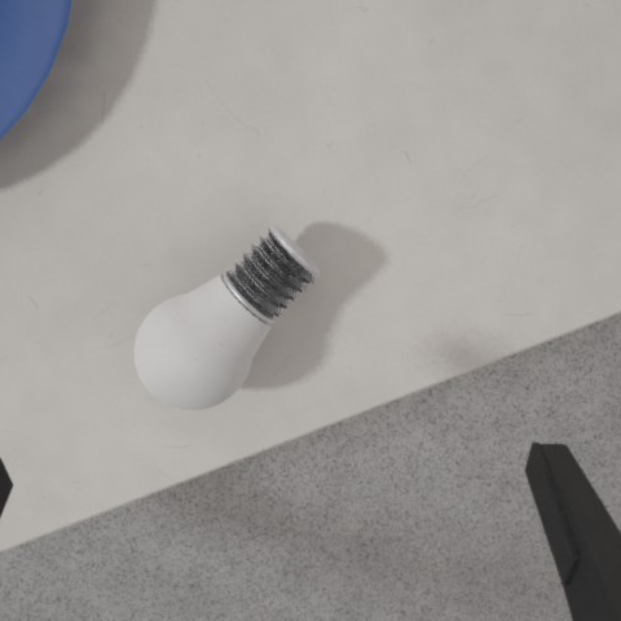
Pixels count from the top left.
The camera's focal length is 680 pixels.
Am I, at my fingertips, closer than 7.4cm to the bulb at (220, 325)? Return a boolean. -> False
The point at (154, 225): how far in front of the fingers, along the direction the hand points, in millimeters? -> Looking down the gripper's axis, the fingertips are behind the point at (154, 225) by 128mm.
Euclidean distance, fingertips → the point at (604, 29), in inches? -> Measured at the fingertips, my distance to the point at (604, 29) is 8.2in.
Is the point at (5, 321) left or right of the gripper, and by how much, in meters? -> Seen from the wrist camera, the point at (5, 321) is offset from the fingertips by 0.106m to the left.
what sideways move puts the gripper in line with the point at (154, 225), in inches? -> To be in line with the point at (154, 225), the fingertips should slide 1.9in to the left.
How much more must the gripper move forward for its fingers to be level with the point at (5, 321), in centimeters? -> The along-axis distance from the fingertips to the point at (5, 321) works out to 11.0cm.
